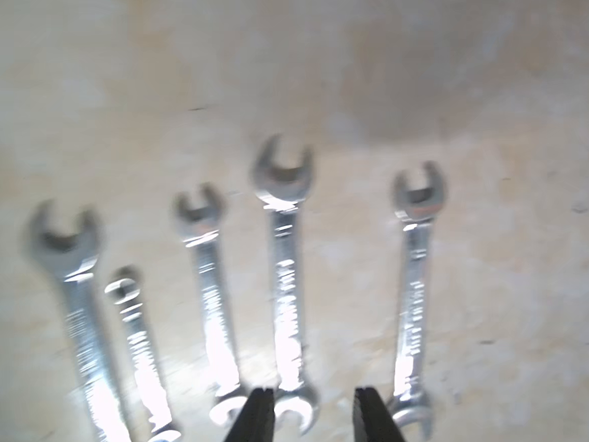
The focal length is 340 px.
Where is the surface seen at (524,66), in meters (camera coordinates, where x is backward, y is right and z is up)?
(-0.173, 0.117, 0.073)

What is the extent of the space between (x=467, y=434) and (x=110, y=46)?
0.919 ft

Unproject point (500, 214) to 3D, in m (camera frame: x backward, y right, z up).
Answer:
(-0.186, 0.113, 0.003)

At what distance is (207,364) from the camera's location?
0.19 metres

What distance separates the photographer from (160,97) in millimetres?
163

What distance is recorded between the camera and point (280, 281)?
7.19 inches

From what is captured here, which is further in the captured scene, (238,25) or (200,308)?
(200,308)

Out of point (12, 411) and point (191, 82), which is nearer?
point (191, 82)

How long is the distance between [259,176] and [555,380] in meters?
0.21

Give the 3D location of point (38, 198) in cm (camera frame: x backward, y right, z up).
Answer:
(-16.6, -12.6, 1.0)

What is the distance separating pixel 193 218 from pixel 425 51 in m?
0.14

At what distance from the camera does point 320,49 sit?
16.4 cm

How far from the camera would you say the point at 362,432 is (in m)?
0.08

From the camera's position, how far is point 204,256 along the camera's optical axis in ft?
0.58

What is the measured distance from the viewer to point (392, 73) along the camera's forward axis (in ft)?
0.55

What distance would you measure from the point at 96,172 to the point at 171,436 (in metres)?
0.14

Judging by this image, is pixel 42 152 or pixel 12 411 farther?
pixel 12 411

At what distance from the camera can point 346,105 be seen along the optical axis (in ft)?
0.56

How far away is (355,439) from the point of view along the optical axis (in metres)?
0.07

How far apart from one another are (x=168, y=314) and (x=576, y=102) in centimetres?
23.9

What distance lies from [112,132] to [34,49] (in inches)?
1.85
